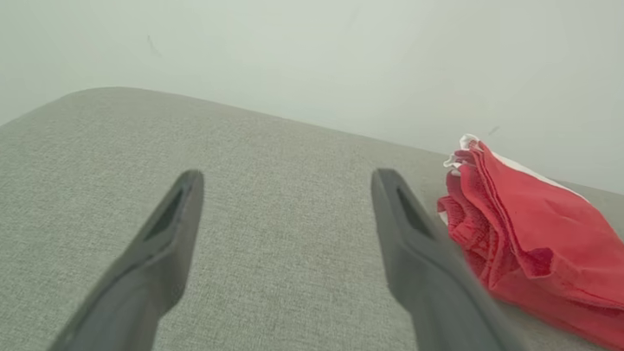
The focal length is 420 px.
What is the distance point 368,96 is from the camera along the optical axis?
0.685 metres

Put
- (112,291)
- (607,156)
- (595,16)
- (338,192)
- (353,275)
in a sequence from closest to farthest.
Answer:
(112,291)
(353,275)
(338,192)
(595,16)
(607,156)

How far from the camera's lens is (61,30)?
2.214 feet

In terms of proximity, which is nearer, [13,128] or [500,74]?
[13,128]

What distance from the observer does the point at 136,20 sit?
2.161ft

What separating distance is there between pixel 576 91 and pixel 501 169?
1.356 feet

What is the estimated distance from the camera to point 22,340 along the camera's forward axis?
0.218 m

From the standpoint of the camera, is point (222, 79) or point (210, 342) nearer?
point (210, 342)

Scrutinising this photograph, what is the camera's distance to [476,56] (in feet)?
2.117

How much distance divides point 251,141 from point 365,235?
0.583 feet

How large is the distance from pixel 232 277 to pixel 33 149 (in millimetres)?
244

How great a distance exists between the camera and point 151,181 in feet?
1.147

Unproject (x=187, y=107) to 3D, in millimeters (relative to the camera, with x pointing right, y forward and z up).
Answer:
(-156, 512, 85)

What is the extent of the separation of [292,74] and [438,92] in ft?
0.766

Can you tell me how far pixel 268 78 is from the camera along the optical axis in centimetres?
68.4

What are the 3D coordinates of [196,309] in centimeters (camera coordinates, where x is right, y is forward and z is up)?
(-7.2, 25.6, -8.4)

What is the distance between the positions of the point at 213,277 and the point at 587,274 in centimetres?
24.6

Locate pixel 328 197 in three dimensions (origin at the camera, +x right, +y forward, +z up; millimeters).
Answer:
(15, 378, -20)

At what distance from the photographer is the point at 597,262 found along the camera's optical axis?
300 mm

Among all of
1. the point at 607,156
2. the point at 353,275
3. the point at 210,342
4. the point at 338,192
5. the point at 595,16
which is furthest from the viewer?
the point at 607,156

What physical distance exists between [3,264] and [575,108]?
75.7cm

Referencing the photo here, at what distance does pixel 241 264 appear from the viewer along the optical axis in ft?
0.949

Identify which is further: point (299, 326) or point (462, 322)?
point (299, 326)
